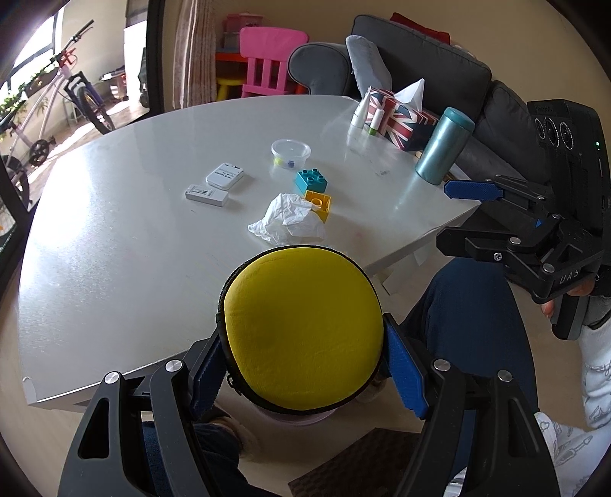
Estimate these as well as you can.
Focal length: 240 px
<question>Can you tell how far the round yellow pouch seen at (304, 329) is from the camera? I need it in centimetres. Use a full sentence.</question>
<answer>In this image, the depth of the round yellow pouch seen at (304, 329) is roughly 8.8 centimetres.</answer>
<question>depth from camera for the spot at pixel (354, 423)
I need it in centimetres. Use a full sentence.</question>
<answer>In this image, the depth of the spot at pixel (354, 423) is roughly 53.7 centimetres.</answer>
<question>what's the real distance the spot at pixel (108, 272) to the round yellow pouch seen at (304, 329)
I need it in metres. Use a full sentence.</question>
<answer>distance from the spot at pixel (108, 272) to the round yellow pouch seen at (304, 329) is roughly 0.245 metres</answer>
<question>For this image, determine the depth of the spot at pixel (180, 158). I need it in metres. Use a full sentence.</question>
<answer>From the viewpoint of this photo, the spot at pixel (180, 158) is 0.312 metres away.</answer>
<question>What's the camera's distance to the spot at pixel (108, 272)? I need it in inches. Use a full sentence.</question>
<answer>From where the picture was taken, the spot at pixel (108, 272) is about 7.5 inches away.</answer>
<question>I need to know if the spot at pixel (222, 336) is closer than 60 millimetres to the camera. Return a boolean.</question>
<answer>False</answer>
